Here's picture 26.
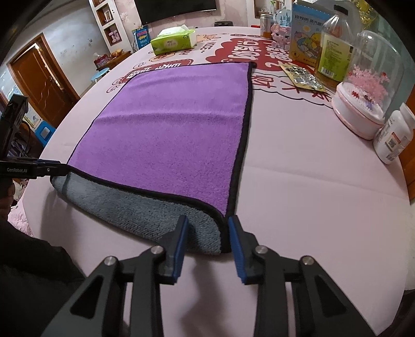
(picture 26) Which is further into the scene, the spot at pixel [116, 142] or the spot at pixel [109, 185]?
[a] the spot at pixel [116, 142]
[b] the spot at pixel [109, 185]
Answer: a
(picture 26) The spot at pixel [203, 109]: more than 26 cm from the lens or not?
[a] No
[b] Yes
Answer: a
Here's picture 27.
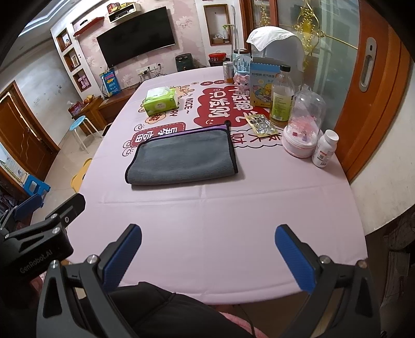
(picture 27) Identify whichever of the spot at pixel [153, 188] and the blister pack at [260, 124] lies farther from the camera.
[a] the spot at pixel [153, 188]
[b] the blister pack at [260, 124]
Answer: b
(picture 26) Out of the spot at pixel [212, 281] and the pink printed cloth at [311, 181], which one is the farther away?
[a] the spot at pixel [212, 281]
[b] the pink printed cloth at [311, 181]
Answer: b
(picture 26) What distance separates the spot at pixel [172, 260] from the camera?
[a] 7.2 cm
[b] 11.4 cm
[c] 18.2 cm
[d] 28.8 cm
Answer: a
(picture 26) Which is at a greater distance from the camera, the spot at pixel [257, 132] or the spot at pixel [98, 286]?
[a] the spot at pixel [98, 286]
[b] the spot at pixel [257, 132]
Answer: b
